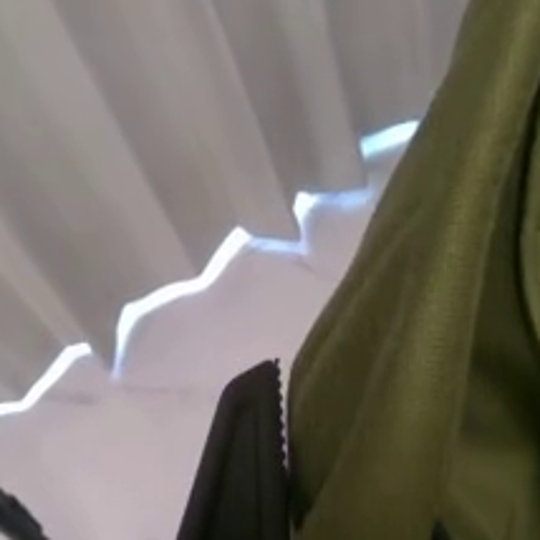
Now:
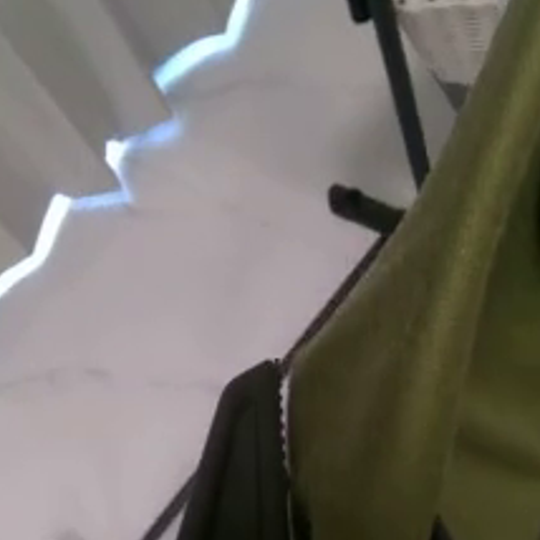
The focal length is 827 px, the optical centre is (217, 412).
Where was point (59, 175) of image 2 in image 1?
[246, 210]
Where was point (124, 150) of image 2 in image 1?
[313, 204]
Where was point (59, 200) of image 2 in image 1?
[238, 234]
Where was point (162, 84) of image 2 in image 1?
[367, 153]
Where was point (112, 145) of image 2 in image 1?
[303, 196]
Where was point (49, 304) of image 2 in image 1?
[200, 326]
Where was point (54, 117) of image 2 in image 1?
[260, 160]
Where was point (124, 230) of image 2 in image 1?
[290, 279]
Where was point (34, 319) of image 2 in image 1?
[182, 336]
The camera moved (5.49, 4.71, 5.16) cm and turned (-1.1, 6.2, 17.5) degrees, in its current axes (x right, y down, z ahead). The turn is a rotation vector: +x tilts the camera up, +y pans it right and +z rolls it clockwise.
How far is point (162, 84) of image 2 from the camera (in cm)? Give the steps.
Same point in image 1: (367, 153)
Lens distortion: small
Corrected for the turn = (367, 153) rotated by (1.1, -6.2, -17.5) degrees = (191, 118)
Disparity in y = 118 − 84 = 34 px
Pixels from centre = 118 − 412 = -294 px
Depth = (focal length × move down − pixels from centre × move ahead) / disparity = (827 × 4.71 − (-294) × 5.16) / 34 = (3895.17 − (-1517.04)) / 34 = 5412.21 / 34 = 159.2 cm
